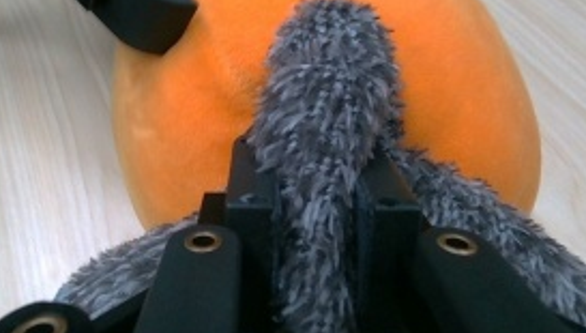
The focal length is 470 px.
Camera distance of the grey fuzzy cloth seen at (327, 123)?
about 8.5 centimeters
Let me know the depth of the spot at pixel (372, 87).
about 8.9 centimeters
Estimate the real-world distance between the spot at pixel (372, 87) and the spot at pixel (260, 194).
about 3.1 centimeters
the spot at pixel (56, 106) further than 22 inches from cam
nope
